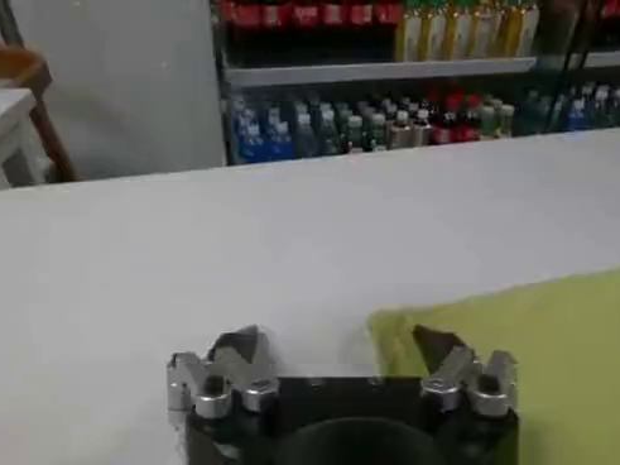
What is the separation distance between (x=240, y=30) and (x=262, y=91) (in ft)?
0.917

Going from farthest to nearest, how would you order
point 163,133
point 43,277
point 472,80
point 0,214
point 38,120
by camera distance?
point 163,133 > point 472,80 > point 38,120 > point 0,214 > point 43,277

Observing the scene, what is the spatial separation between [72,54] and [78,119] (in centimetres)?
22.6

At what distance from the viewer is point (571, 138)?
0.474 m

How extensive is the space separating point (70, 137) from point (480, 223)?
1.669 meters

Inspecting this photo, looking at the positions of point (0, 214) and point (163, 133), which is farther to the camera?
point (163, 133)

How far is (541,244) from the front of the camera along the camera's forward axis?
0.301 m

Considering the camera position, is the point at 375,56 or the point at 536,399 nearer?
the point at 536,399

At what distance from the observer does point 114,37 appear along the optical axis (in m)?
1.439

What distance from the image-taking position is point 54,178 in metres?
1.184

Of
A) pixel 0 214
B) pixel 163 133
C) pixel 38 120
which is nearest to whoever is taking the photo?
pixel 0 214

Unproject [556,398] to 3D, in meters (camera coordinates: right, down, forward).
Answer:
(0.116, 0.078, 0.193)

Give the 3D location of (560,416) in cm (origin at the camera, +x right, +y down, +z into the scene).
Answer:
(11.4, 8.3, 18.6)

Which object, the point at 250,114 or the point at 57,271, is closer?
the point at 57,271

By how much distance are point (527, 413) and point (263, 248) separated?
187 mm

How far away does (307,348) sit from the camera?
22.2 cm

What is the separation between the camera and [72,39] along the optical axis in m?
1.418

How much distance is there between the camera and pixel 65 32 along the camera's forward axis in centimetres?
140.4

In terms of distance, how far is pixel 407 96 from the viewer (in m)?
1.369

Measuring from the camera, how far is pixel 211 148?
5.613 ft

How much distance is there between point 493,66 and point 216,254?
117.5cm

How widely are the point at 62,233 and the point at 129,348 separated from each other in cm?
14.6

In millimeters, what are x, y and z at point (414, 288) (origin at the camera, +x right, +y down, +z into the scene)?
(66, 35, 261)
